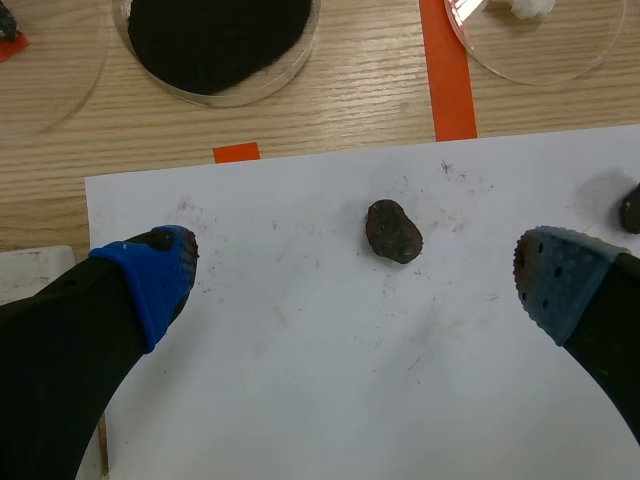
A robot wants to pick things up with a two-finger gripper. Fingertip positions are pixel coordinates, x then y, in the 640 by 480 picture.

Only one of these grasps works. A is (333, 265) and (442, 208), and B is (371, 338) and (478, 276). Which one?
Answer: A

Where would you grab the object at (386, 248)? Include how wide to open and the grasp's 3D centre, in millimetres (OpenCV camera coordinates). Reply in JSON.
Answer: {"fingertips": [[349, 263], [421, 208]], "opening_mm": 41, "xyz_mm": [28, -5, 174]}

